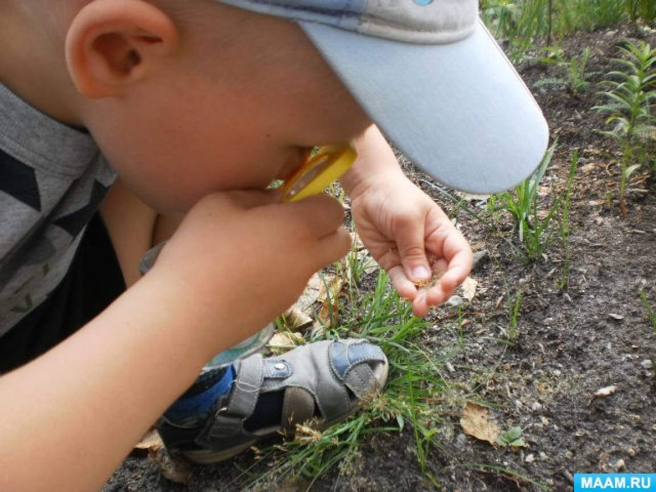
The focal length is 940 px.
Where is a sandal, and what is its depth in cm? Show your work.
Position in the image: (298, 389)
Edges: (167, 447), (383, 354)
Span in the image = sqrt((383 - 167)^2 + (447 - 354)^2) = 235 px
Real span: about 16.2 cm
Distance = focal length * real span / span in the image = 940 * 16.2 / 235 = 64.8 cm
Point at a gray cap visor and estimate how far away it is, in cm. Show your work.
Position in the image: (443, 105)
Edges: (300, 22), (540, 158)
Span in the image = sqrt((540 - 300)^2 + (158 - 22)^2) = 276 px
Real span: about 13.2 cm
Distance = focal length * real span / span in the image = 940 * 13.2 / 276 = 45.0 cm
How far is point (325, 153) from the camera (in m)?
0.507
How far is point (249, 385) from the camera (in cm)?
65.3
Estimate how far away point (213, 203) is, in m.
0.487
